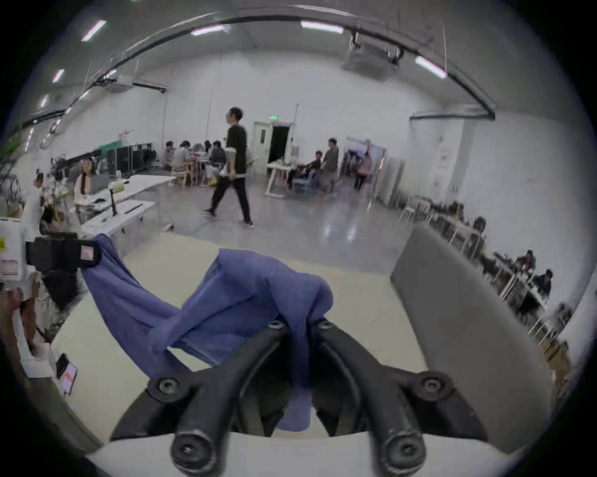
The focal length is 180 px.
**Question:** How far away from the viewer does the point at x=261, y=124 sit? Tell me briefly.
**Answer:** Looks like 18.5 feet.

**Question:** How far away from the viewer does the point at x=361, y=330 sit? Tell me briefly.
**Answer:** Looks like 2.7 feet.

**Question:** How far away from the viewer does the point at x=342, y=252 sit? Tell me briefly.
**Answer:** Looks like 8.5 feet.

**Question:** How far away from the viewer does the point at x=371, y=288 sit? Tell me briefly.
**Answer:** Looks like 3.8 feet.

